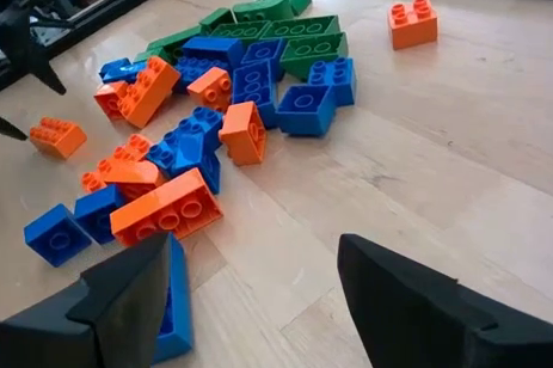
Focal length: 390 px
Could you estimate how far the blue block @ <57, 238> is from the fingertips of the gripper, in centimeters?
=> The gap is 21 centimeters.
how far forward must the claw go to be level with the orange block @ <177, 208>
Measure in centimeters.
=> I'd say 12 centimeters.
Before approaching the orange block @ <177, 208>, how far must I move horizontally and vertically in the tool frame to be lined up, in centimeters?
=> You'd move 4 centimeters to the left and 5 centimeters down.
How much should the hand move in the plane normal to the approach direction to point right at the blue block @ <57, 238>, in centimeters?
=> The alignment correction needed for the blue block @ <57, 238> in gripper coordinates is 13 centimeters to the left and 8 centimeters down.
